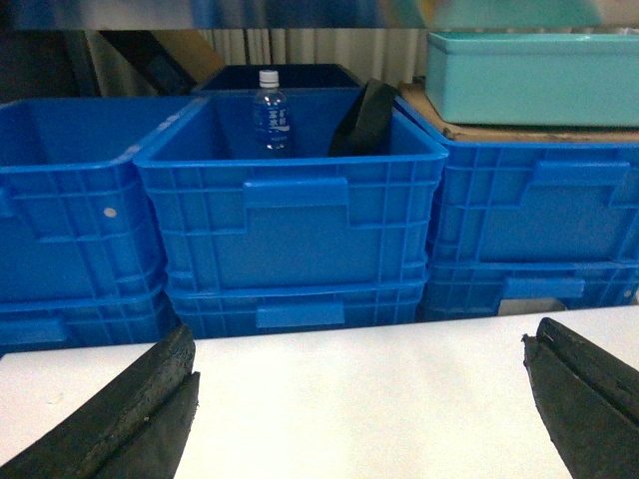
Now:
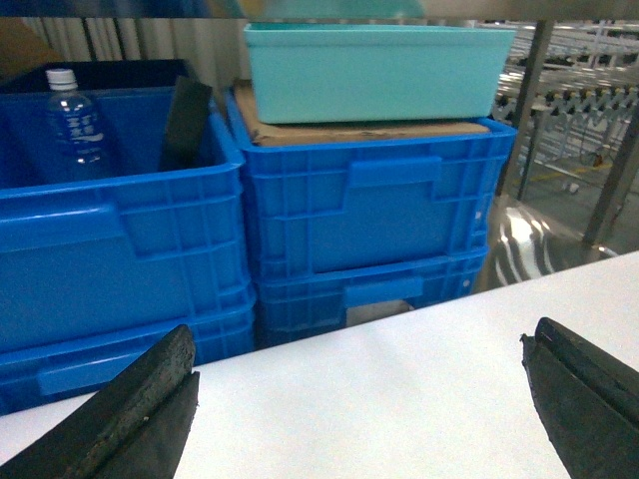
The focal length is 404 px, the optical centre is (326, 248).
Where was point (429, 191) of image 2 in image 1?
[608, 195]
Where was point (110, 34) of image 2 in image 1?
[264, 43]
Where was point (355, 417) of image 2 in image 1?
[524, 393]
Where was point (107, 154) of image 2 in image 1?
[290, 143]
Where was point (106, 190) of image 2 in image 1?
[343, 165]
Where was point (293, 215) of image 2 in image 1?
[473, 205]
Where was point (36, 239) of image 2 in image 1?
[288, 199]
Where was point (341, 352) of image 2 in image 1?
[503, 336]
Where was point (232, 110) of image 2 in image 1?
[409, 109]
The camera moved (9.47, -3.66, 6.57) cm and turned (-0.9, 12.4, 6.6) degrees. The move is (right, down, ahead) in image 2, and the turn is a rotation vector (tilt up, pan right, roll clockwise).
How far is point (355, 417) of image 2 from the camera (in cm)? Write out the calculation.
In image 1: (524, 393)
Lens distortion: small
Corrected for the turn = (524, 393) rotated by (0.9, -12.4, -6.6) degrees = (437, 358)
Shift in x = 437 - 355 = 82 px
Pixels from centre = 437 - 326 = 111 px
Depth = (focal length × move right - pixels from centre × move ahead) / shift = (404 × 9.47 - 111 × 6.57) / 82 = (3825.88 - 729.27) / 82 = 3096.61 / 82 = 37.8 cm
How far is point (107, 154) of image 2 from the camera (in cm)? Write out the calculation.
In image 1: (290, 143)
Lens distortion: small
Corrected for the turn = (290, 143) rotated by (0.9, -12.4, -6.6) degrees = (185, 141)
Shift in x = 185 - 107 = 78 px
Pixels from centre = 185 - 326 = -141 px
Depth = (focal length × move right - pixels from centre × move ahead) / shift = (404 × 9.47 - (-141) × 6.57) / 78 = (3825.88 - (-926.37)) / 78 = 4752.25 / 78 = 60.9 cm
